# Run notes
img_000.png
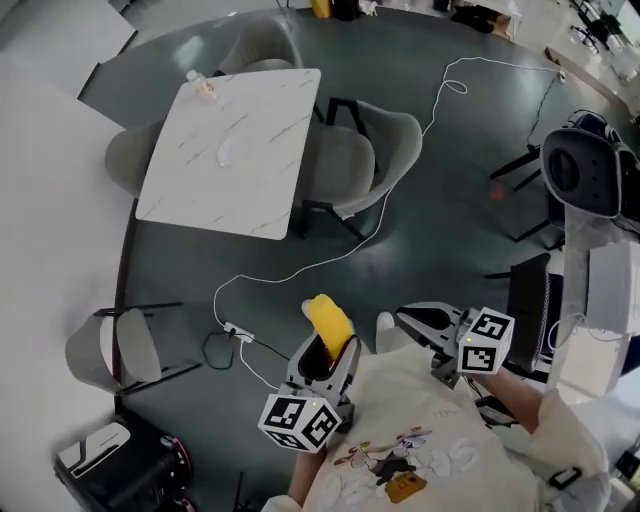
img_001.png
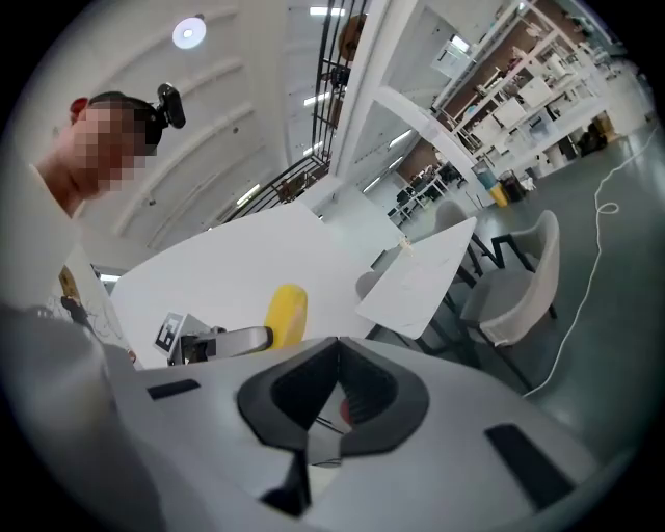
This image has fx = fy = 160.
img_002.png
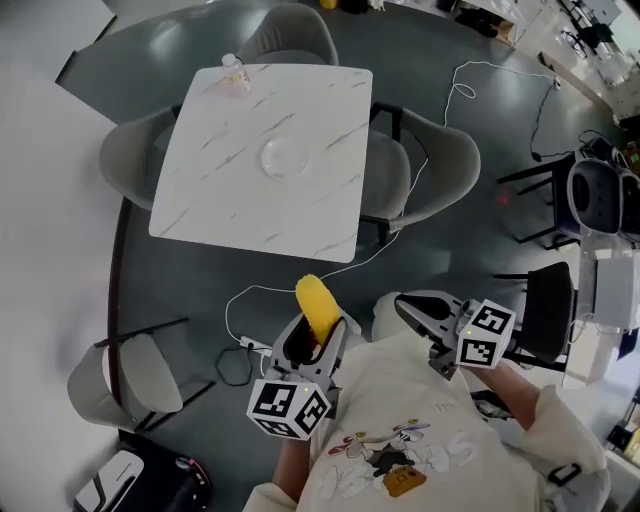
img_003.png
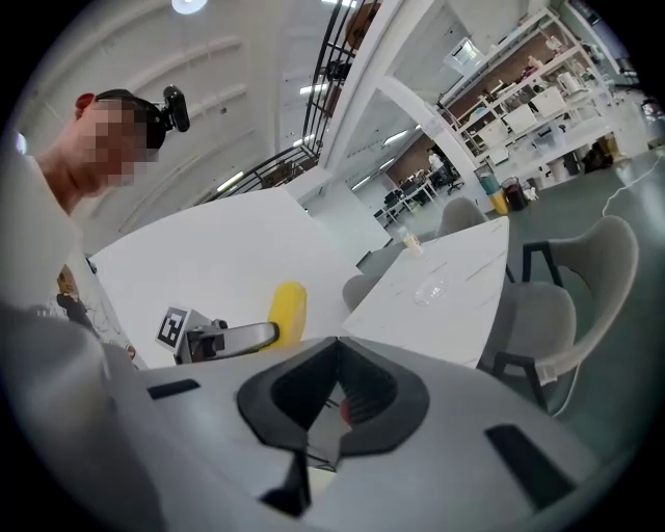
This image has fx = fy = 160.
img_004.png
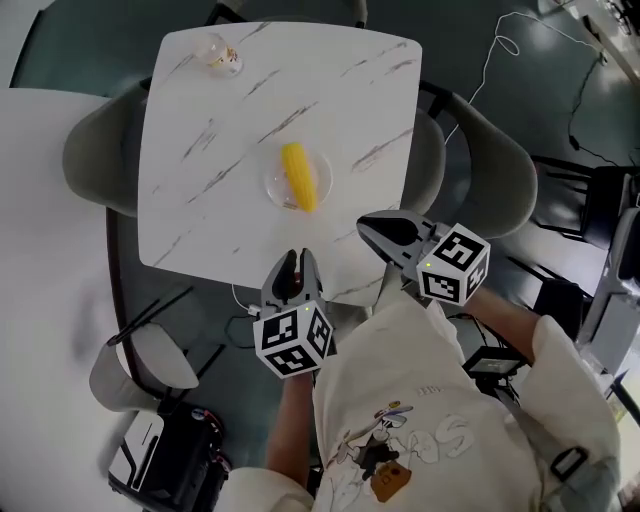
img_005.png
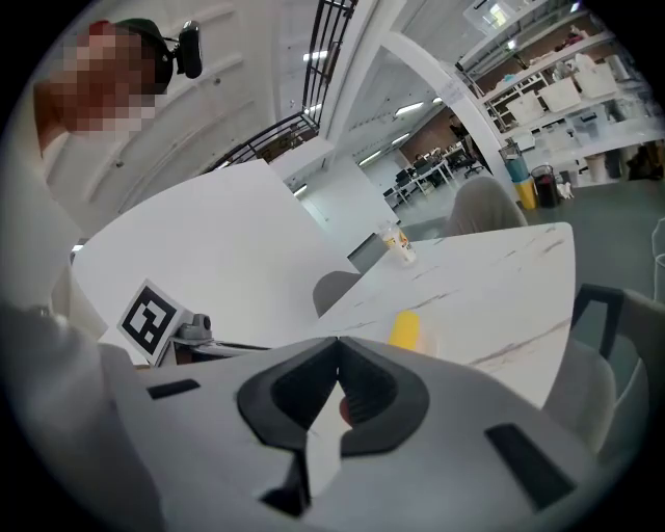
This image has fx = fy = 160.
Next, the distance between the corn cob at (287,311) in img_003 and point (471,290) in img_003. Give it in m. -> 0.52 m
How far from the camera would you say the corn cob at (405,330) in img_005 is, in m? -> 0.27 m
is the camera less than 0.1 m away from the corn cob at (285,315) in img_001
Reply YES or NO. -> NO
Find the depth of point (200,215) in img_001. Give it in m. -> 4.70 m
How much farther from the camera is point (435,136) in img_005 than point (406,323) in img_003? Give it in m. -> 3.36 m
